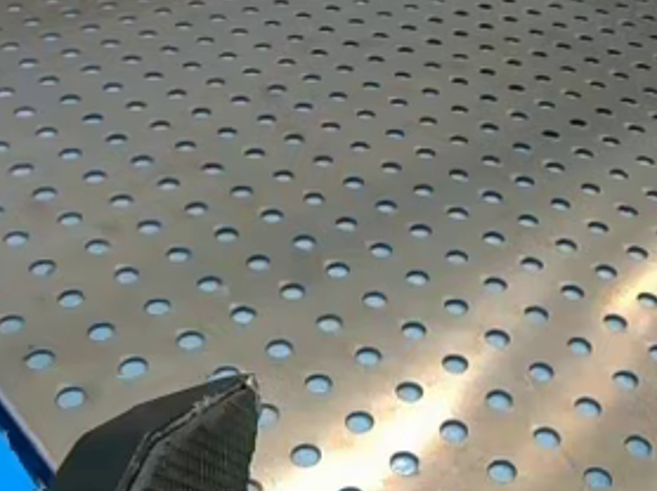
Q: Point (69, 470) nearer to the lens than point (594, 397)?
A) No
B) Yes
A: B) Yes
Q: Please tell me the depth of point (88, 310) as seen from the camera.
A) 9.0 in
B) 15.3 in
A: A) 9.0 in
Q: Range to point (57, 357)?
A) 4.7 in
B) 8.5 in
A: B) 8.5 in
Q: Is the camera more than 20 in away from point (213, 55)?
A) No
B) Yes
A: A) No
